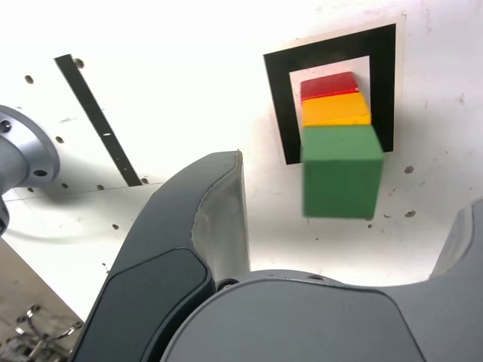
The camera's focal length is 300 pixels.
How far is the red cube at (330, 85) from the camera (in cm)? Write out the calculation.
Physical size ≈ 4.1 cm
Edges: (300, 90), (357, 81)
Size in the image = √((357 − 300)² + (90 − 81)²) = 58 px
Depth = focal length × physical size / size in the image = 300 × 4.1 / 58 = 21.2 cm
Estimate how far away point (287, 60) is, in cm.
23.6
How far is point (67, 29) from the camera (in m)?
0.253
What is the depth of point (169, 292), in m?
0.065
